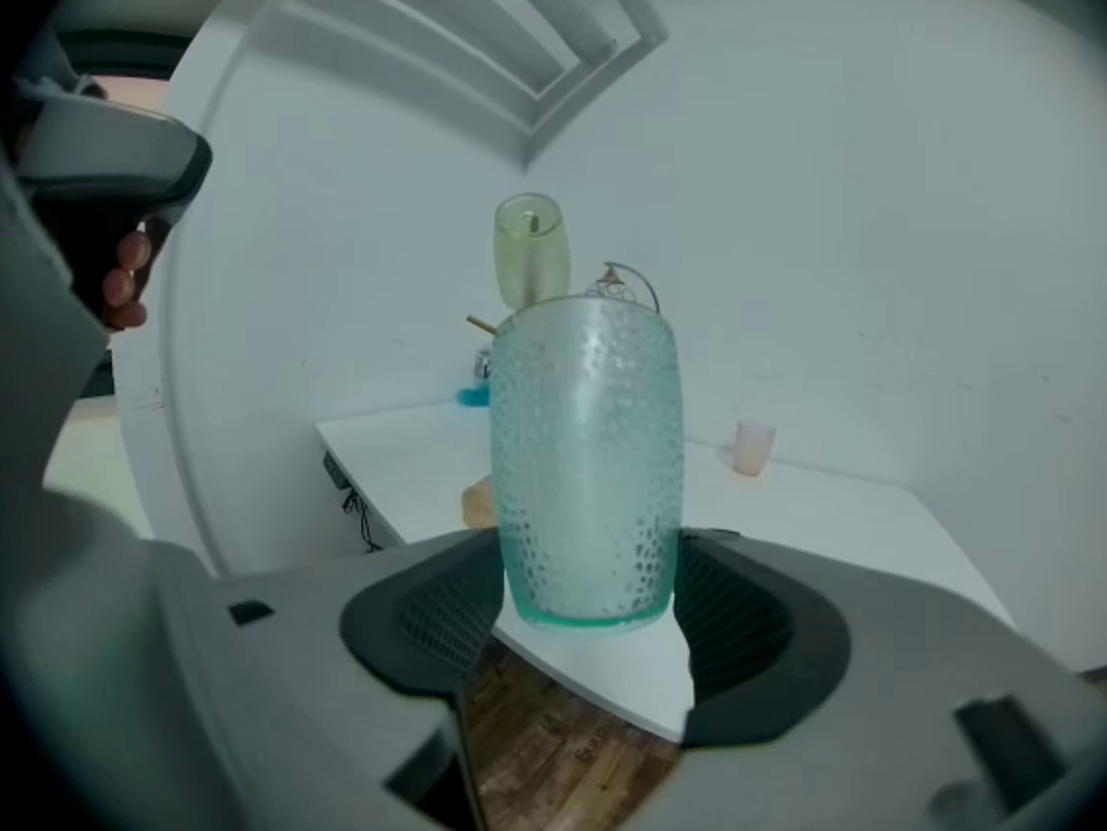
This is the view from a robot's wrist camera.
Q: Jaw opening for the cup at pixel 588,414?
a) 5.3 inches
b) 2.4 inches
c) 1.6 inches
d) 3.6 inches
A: b
